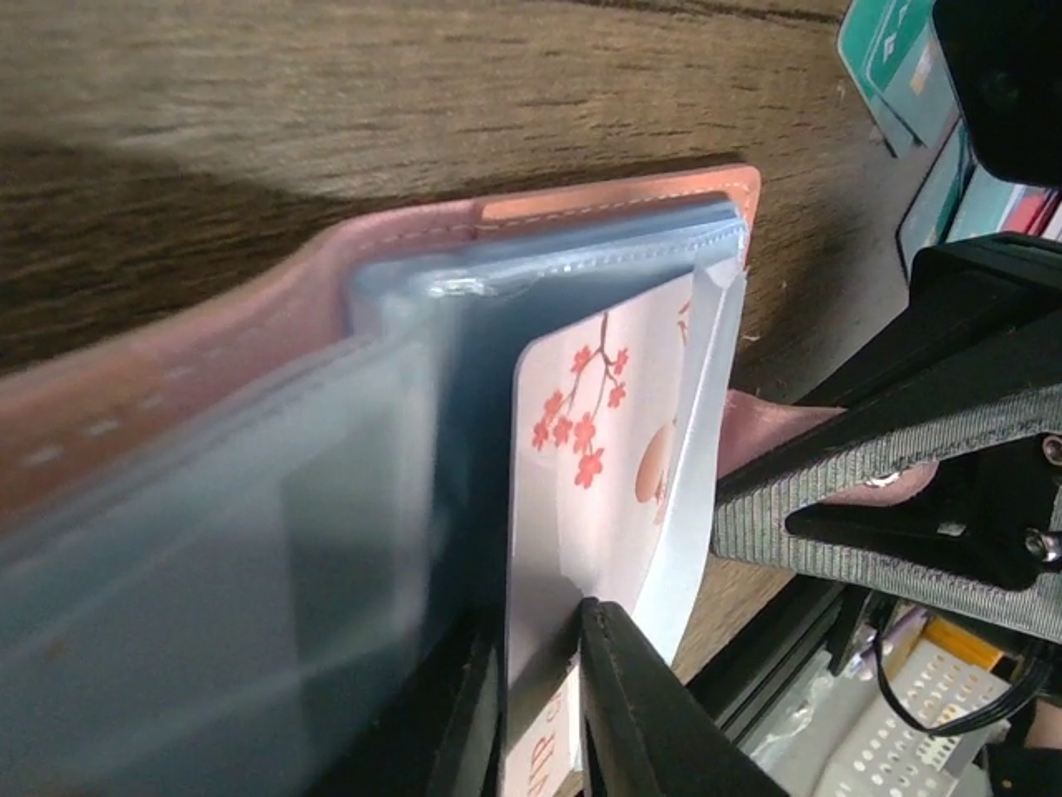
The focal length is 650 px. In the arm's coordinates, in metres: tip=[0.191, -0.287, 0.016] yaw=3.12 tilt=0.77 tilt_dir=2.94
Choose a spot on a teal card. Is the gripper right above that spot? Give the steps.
Teal card: at (853, 32)
Going straight down, the gripper lands at: (541, 641)
Gap right in the image ≈ 0.086 m
Gap up in the image ≈ 0.075 m
Image right, in the arm's axes = (cos(yaw), sin(yaw)) = (cos(3.12), sin(3.12)) = (-1.000, 0.022)
Image up, in the arm's axes = (-sin(yaw), cos(yaw)) = (-0.022, -1.000)
Move = gap right × image right + gap up × image up = 0.086 × (-1.000, 0.022) + 0.075 × (-0.022, -1.000) = (-0.088, -0.073) m
New position = tip + move = (0.191, -0.287) + (-0.088, -0.073) = (0.103, -0.360) m
Length of the move = √((-0.088)² + (-0.073)²) = 0.114 m
Lined up (within 0.02 m)? 0.114 ≥ 0.02, so no
